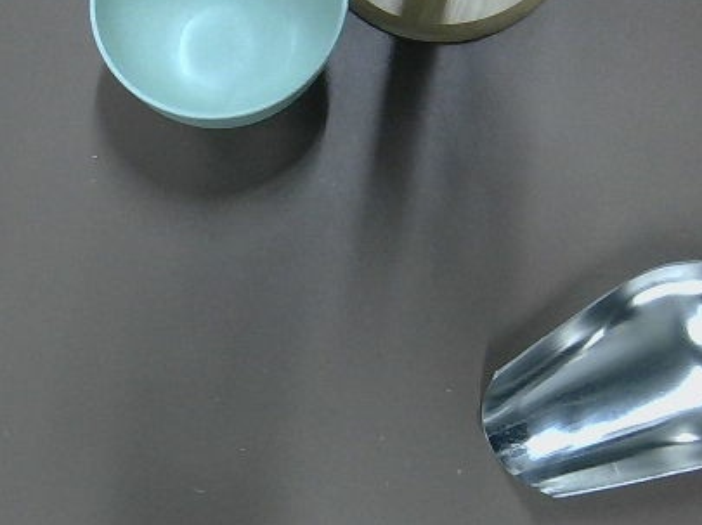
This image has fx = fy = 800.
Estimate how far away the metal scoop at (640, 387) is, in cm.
39.0
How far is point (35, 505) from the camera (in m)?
0.44
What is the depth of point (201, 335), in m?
0.44
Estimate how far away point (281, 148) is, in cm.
45.6
